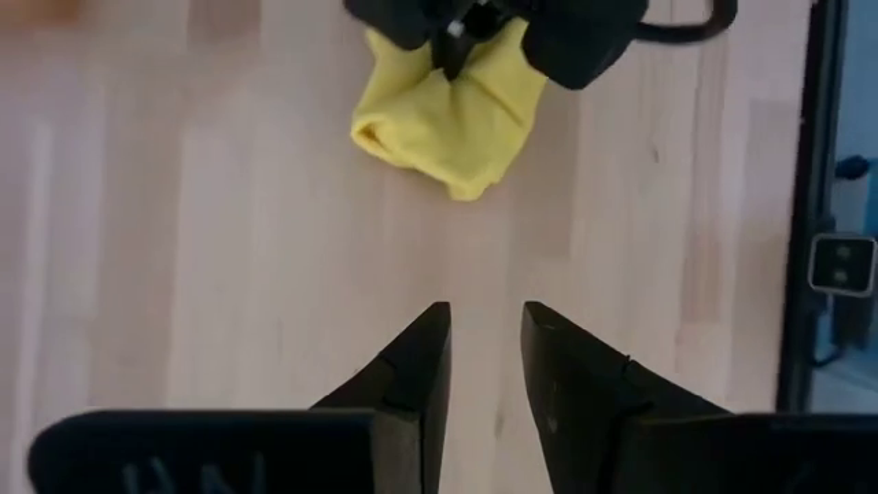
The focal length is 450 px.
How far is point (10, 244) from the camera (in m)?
0.291
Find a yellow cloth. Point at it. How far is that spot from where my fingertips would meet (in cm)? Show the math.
Where the fingertips would meet: pixel (484, 329), depth ≈ 11.0 cm
Yellow cloth: pixel (443, 128), depth ≈ 29.4 cm
Ahead = object depth - fingertip depth = 29.4 - 11.0 = 18.4 cm
Right of the fingertips ≈ -0.9 cm
Down from the fingertips ≈ -10.0 cm
Total distance = sqrt(ahead^2 + right^2 + down^2) = sqrt(18.4^2 + (-0.9)^2 + (-10.0)^2) = 21.0 cm
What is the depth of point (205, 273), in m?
0.306
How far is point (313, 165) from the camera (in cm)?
31.3
